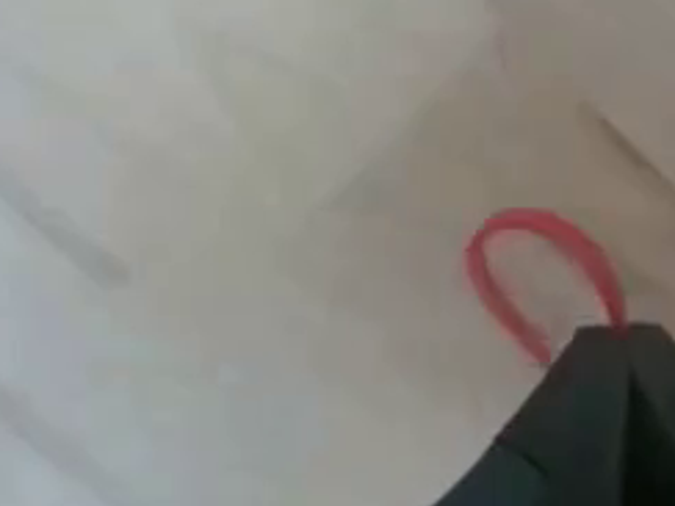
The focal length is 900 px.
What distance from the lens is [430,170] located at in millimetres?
124

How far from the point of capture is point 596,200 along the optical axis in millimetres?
120

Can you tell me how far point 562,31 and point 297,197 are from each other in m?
0.043

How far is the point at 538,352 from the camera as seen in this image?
129 mm

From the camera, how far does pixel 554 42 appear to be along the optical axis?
0.377 ft

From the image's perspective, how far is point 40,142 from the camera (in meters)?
0.135

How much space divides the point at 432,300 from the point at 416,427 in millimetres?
21

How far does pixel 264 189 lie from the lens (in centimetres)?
13.0

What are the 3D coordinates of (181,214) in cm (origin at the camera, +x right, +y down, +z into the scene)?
(-2.1, -0.6, 13.4)

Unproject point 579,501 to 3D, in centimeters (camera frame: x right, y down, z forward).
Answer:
(1.7, 1.7, 6.1)

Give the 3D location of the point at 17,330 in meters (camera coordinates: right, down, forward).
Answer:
(-0.046, 0.011, 0.146)

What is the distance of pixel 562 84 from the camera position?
4.58 inches

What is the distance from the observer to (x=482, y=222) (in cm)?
12.5

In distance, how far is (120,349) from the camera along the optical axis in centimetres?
14.3

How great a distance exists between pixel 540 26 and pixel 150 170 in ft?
0.189

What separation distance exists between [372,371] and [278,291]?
0.018 meters

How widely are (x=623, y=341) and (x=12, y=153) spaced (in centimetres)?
8.9

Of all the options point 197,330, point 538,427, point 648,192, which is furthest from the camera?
point 197,330

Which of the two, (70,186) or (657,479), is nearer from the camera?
(657,479)

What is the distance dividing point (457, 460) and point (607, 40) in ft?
0.217

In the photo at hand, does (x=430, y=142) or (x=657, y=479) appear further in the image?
(x=430, y=142)

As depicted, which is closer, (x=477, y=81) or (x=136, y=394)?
(x=477, y=81)

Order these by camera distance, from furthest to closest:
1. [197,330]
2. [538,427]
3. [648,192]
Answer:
[197,330], [648,192], [538,427]
